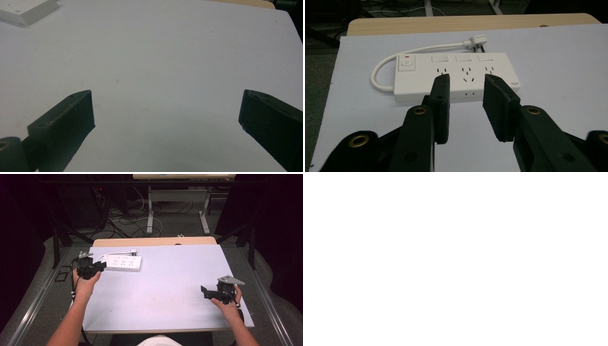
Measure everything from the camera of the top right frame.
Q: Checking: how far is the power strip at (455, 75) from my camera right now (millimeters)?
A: 266 millimeters or so.
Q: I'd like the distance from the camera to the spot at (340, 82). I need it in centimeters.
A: Depth: 25.6 centimeters.
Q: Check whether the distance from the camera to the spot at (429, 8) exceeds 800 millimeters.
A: yes
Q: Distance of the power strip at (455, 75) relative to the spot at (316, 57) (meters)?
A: Just about 1.260 meters.
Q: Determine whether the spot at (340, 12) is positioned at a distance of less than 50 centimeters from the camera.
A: no
